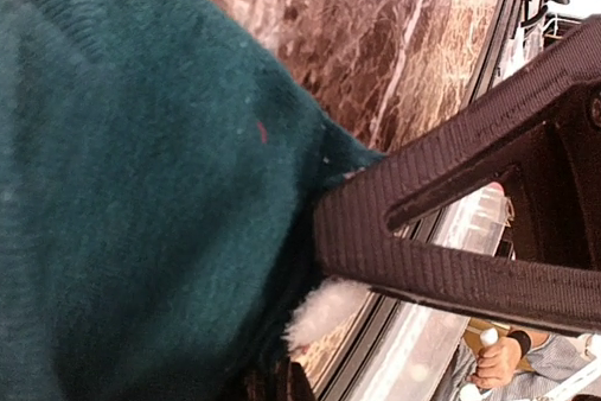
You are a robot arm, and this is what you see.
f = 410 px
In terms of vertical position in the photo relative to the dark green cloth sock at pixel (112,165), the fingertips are further down.
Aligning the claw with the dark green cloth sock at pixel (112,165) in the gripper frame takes 0.02 m to the left and 0.06 m up.
